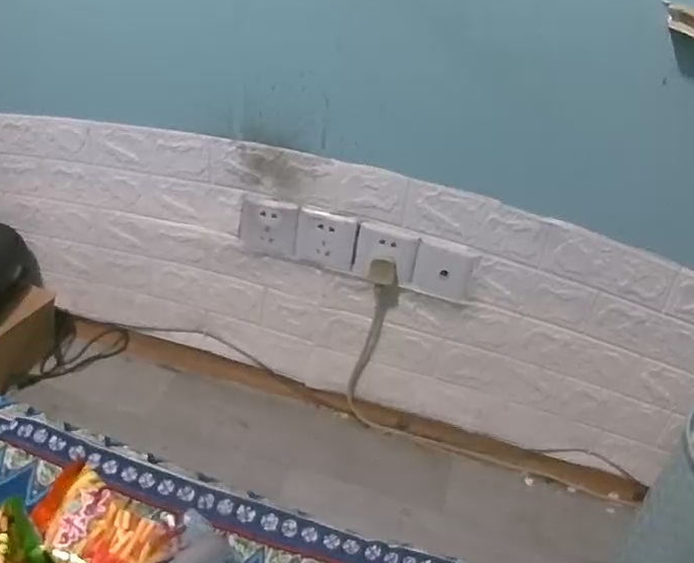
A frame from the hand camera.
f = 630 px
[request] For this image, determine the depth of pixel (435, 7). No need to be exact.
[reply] 28 inches
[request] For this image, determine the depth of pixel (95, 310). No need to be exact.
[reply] 42 inches
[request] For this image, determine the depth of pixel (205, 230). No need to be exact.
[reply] 37 inches
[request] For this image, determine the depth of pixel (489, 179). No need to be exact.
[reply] 32 inches
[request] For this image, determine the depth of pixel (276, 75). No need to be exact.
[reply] 31 inches
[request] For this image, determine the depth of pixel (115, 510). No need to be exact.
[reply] 13 inches
